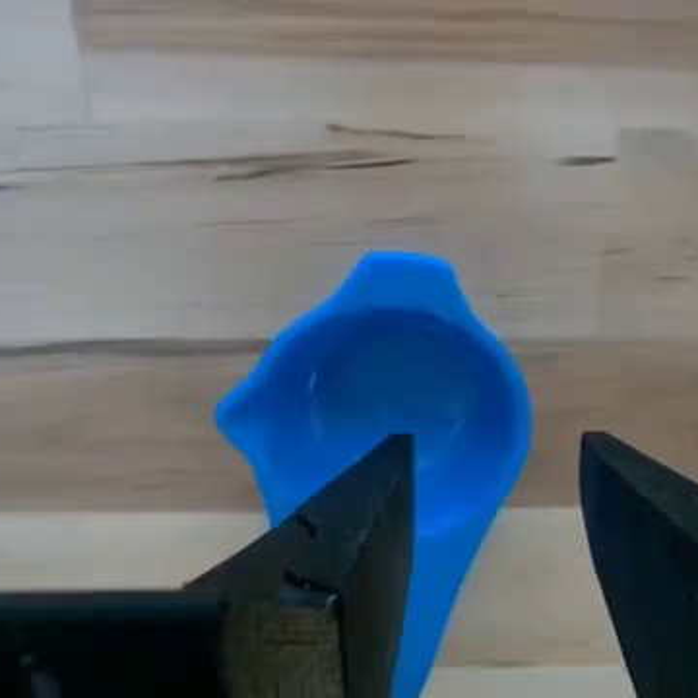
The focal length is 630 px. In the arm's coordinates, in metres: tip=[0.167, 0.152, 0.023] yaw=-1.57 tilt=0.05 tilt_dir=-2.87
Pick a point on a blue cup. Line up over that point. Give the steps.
Blue cup: pixel (379, 415)
Spot straight below the gripper: (498, 412)
Error right in the image ~ -0.025 m
Error up in the image ~ -0.005 m
Image right, in the arm's axes = (cos(yaw), sin(yaw)) = (cos(-1.57), sin(-1.57)) = (0.001, -1.000)
Image up, in the arm's axes = (-sin(yaw), cos(yaw)) = (1.000, 0.001)
Move = error right * image right + error up * image up = -0.025 * (0.001, -1.000) + (-0.005) * (1.000, 0.001) = (-0.005, 0.025) m
Goal = tip + move = (0.167, 0.152) + (-0.005, 0.025) = (0.162, 0.177) m
Length of the move = sqrt((-0.005)**2 + 0.025**2) = 0.025 m
Lined up before moving (within 0.02 m)? 0.025 >= 0.02, so no
